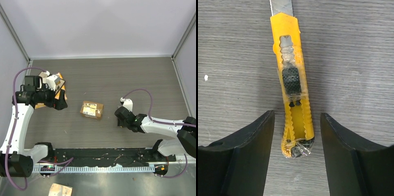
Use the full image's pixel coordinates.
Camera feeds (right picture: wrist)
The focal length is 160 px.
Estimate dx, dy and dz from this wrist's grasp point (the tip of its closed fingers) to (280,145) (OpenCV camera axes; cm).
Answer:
(-1.6, 3.0, 1.1)

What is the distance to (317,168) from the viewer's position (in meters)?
0.163

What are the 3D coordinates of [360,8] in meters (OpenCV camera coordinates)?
(0.053, -0.074, 0.130)

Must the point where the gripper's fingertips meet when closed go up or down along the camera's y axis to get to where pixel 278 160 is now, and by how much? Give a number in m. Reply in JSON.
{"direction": "down", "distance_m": 0.046}

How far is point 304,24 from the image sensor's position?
0.136 meters

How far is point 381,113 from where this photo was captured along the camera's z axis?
0.147 m

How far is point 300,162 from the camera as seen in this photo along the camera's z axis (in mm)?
163

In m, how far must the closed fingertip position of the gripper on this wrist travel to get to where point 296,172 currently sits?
0.062

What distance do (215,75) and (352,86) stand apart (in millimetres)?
127

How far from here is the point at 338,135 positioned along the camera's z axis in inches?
3.49

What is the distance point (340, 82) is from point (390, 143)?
7.9cm

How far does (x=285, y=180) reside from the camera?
16.9 cm

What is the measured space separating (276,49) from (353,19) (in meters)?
0.069

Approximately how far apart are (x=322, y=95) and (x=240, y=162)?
0.324 ft

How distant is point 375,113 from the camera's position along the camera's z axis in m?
0.147

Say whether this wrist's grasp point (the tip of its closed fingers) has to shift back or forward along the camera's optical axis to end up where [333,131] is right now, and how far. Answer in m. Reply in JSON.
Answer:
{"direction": "back", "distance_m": 0.054}

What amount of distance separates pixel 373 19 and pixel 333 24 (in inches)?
1.30

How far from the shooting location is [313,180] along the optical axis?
0.167m

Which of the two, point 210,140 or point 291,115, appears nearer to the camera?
point 291,115

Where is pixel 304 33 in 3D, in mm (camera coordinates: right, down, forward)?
(8, -56, 137)

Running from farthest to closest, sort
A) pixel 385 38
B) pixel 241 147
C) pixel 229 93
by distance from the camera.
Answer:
pixel 229 93
pixel 385 38
pixel 241 147

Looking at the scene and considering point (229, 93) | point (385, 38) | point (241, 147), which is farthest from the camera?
point (229, 93)

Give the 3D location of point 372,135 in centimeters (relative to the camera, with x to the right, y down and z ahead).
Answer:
(7.3, 3.6, 15.2)

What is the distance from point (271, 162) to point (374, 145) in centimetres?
11.9

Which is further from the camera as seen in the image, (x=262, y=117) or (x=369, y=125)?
(x=369, y=125)

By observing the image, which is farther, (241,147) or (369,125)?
(369,125)

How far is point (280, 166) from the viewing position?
0.166 meters
